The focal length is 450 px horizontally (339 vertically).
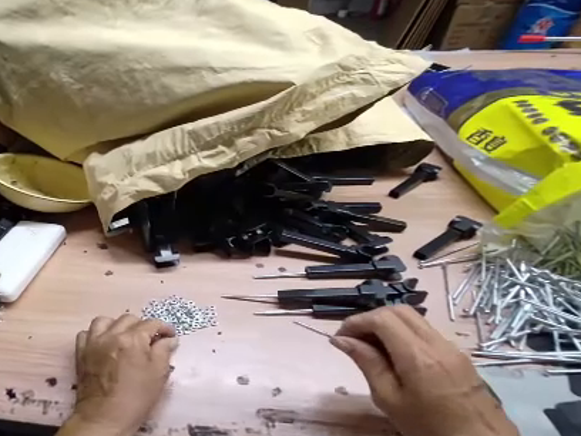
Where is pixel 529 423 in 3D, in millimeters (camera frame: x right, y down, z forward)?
(173, 212, 444)

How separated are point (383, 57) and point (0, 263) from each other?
51.1 centimetres

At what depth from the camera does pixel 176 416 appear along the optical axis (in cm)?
37.7

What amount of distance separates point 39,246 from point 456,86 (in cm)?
74.1

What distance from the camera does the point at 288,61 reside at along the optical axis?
45.5 cm

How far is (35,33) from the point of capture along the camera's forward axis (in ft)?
1.474

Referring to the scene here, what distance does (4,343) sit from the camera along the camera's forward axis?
1.300 feet

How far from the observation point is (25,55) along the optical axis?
45.1 cm

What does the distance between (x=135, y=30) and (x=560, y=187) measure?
0.472 metres

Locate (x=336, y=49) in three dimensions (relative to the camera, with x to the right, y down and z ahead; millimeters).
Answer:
(41, -224, 474)

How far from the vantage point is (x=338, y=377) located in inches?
17.35

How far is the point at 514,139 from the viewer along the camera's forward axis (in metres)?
0.646

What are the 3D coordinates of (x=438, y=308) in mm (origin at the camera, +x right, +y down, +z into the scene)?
(137, 120, 537)

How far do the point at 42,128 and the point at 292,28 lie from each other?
0.334 m

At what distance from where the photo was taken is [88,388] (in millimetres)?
339

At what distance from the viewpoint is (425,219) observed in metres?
0.660

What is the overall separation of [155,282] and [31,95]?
34.2 centimetres

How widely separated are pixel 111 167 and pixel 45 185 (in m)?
0.205
